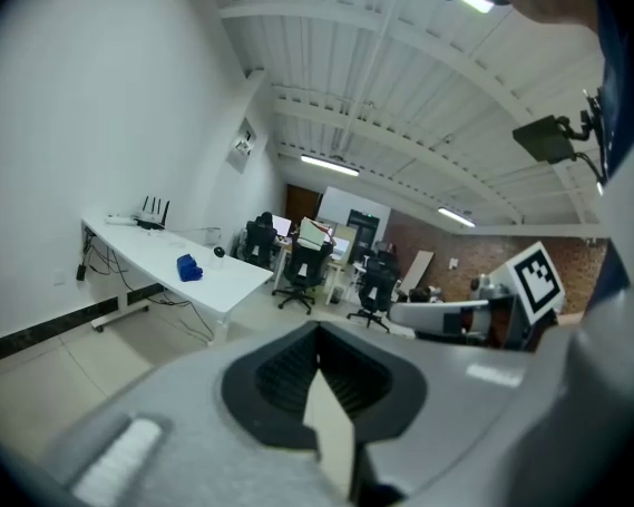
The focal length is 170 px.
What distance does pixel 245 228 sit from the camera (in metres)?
3.044

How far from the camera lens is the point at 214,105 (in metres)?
1.147

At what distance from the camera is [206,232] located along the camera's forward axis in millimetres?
1657

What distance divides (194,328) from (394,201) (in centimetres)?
453.5

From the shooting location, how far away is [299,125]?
2.475 meters

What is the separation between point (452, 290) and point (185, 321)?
572.5 cm

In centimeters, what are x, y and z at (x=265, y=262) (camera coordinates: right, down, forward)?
(-83.4, 15.3, 266.0)

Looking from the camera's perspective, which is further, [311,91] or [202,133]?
[311,91]

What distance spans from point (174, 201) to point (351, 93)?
2317 mm

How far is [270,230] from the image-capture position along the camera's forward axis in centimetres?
245.4

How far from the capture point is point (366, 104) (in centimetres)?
159.2

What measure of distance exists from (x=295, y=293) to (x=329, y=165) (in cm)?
234.8

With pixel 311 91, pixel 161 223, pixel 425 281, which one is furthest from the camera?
pixel 425 281

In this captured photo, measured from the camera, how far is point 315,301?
267.4 cm

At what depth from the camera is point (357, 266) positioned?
2.946m

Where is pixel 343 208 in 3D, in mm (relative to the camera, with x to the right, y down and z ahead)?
(738, -1214, 4441)

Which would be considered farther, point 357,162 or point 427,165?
point 357,162

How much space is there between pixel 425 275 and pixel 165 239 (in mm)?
6248

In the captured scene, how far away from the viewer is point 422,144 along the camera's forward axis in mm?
1982

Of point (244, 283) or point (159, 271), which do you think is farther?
point (244, 283)

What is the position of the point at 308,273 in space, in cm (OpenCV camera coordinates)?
(-11.2, 25.7, 212.6)

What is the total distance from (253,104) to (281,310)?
8.436 feet

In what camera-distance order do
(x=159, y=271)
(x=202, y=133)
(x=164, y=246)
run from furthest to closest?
(x=202, y=133), (x=164, y=246), (x=159, y=271)
